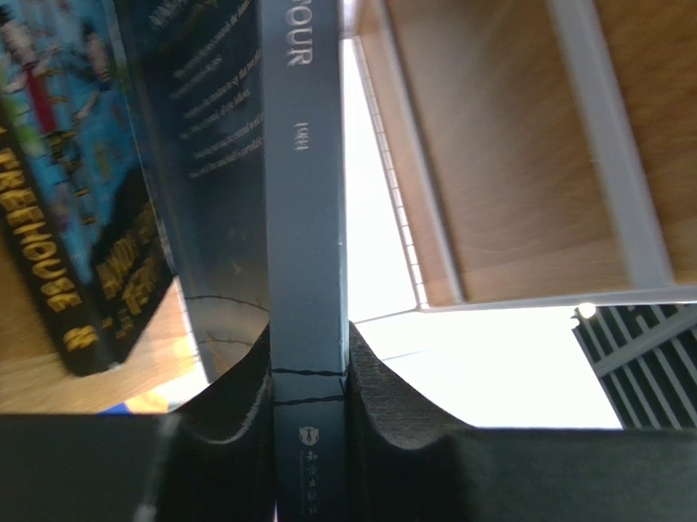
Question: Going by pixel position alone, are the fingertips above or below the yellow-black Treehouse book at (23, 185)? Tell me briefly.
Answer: In the image, the fingertips are below the yellow-black Treehouse book at (23, 185).

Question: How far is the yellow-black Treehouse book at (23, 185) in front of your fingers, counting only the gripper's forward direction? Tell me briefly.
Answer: 3.5 cm ahead.

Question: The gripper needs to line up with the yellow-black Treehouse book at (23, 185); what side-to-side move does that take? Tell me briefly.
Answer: Roughly 9.4 cm left.

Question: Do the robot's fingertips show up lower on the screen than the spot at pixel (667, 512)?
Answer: No.

